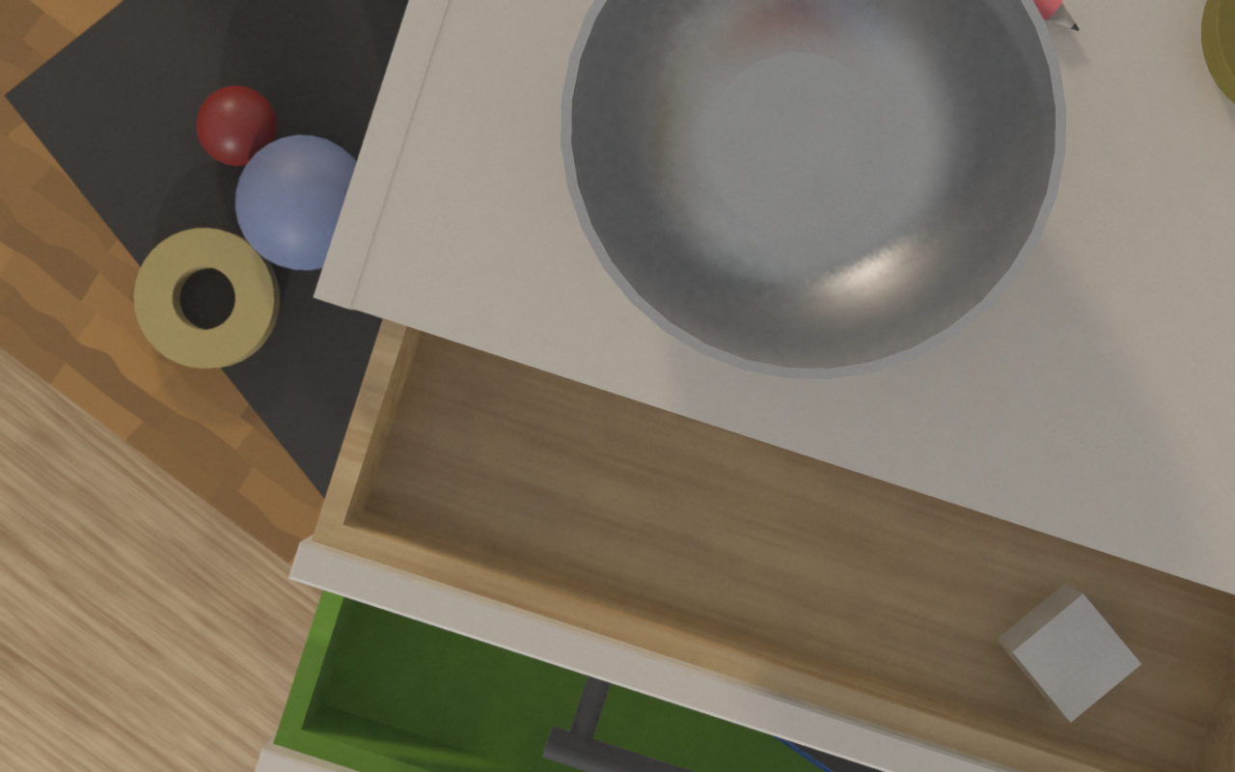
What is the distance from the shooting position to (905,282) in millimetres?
638

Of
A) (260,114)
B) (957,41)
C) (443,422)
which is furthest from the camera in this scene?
(260,114)

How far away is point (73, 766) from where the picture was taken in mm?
1766

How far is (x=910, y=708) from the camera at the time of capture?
686 mm

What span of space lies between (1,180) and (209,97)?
12.3 centimetres

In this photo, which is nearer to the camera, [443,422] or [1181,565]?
[1181,565]

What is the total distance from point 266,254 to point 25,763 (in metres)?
0.868

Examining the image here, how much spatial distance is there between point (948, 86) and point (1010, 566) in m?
0.185

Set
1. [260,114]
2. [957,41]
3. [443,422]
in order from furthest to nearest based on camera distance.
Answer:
[260,114] → [443,422] → [957,41]

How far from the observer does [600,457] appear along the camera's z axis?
0.741 m

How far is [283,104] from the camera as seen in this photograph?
1095 mm

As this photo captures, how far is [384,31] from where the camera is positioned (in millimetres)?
1094

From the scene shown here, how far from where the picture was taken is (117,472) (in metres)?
1.762

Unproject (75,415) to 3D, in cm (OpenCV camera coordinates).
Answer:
(-44.6, 2.4, 176.1)

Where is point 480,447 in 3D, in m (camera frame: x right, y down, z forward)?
(-0.048, 0.021, 0.741)

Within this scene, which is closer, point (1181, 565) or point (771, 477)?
point (1181, 565)

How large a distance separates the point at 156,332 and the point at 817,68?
20.51 inches

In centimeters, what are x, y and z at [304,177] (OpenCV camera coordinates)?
(-15.1, -10.1, 103.1)

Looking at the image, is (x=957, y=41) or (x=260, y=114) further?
(x=260, y=114)

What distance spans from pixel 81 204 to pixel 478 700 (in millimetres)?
408

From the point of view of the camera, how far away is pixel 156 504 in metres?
1.763

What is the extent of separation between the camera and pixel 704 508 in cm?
74.1

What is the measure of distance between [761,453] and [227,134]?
42.4 cm
